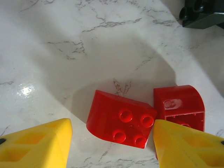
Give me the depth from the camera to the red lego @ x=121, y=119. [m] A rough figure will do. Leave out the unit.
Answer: 0.09
